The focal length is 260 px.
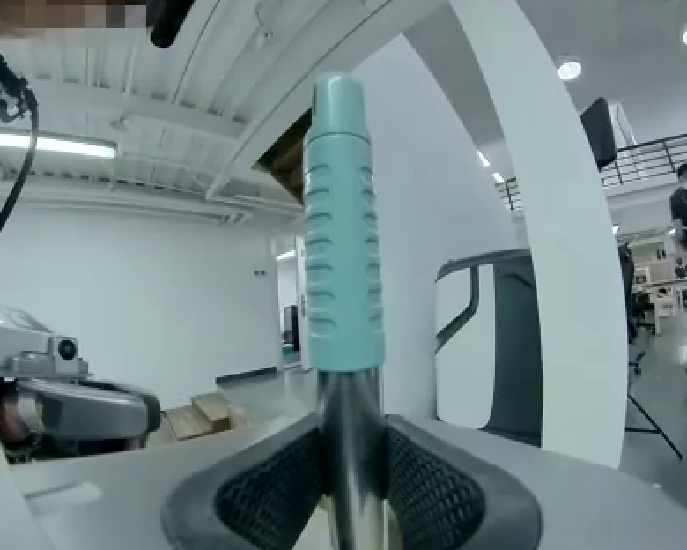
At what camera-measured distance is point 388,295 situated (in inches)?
53.21

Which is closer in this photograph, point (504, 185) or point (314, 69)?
point (314, 69)

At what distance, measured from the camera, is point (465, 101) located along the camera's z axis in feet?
14.821

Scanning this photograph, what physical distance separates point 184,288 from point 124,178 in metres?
1.523

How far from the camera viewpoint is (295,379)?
337.8cm

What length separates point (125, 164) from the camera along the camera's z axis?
93.86 inches

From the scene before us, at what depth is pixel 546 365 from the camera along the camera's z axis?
21.19 inches

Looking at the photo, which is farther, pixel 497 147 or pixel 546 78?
pixel 497 147

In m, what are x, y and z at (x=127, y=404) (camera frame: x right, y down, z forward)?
(-0.131, 0.077, 0.126)

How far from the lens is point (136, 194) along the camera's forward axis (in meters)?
2.642

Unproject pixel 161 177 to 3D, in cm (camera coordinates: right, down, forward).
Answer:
(-220.0, -117.9, 278.4)

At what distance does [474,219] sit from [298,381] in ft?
9.241

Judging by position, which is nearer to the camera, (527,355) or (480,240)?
(527,355)

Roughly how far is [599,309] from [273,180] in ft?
9.600

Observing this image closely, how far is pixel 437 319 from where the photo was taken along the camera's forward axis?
1.273 m

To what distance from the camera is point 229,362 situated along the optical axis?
10.898 feet

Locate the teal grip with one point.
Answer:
[340, 240]

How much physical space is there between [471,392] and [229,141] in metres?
2.544
